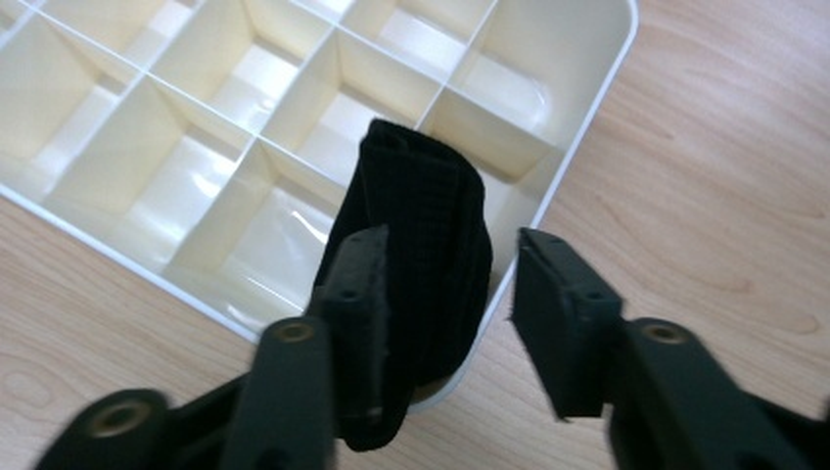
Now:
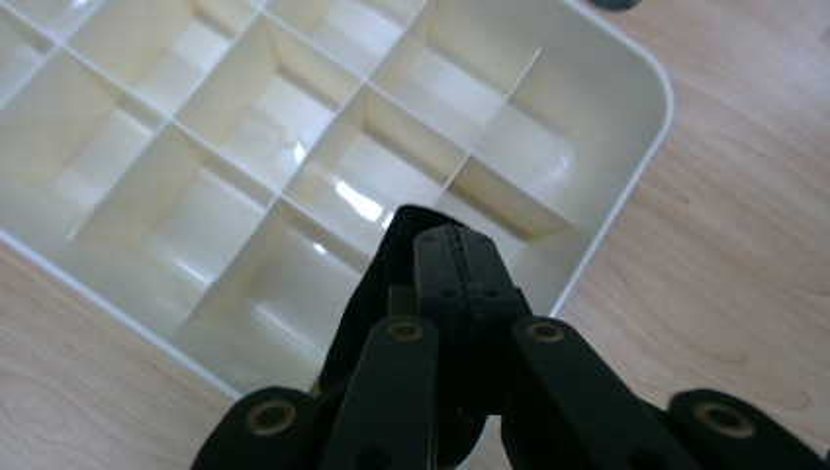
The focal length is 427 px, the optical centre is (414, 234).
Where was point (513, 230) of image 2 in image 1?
[497, 173]
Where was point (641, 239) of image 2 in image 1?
[627, 176]
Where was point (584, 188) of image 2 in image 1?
[563, 121]
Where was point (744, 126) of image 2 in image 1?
[717, 61]
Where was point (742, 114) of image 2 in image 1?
[714, 50]
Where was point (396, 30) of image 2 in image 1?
out of view
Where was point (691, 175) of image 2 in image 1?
[671, 111]
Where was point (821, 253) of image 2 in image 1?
[809, 177]
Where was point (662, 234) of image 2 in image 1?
[648, 169]
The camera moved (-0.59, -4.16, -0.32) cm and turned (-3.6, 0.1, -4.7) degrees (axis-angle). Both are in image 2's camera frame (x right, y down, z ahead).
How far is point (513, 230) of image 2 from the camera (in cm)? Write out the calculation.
In image 1: (497, 173)
Lens distortion: small
With the camera's turn undone = (497, 173) rotated by (3.6, -0.1, 4.7) degrees = (503, 152)
Disparity in y = 152 - 230 = -78 px
Pixels from centre = 152 - 234 = -82 px
Depth = (focal length * move down - pixels from centre * move ahead) / disparity = (427 * (-4.16) - (-82) * (-0.32)) / (-78) = (-1776.32 - 26.24) / (-78) = -1802.56 / (-78) = 23.1 cm
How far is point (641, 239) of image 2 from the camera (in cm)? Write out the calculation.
In image 1: (627, 176)
Lens distortion: small
With the camera's turn undone = (627, 176) rotated by (3.6, -0.1, 4.7) degrees = (633, 166)
Disparity in y = 166 - 239 = -73 px
Pixels from centre = 166 - 234 = -68 px
Depth = (focal length * move down - pixels from centre * move ahead) / disparity = (427 * (-4.16) - (-68) * (-0.32)) / (-73) = (-1776.32 - 21.76) / (-73) = -1798.08 / (-73) = 24.6 cm
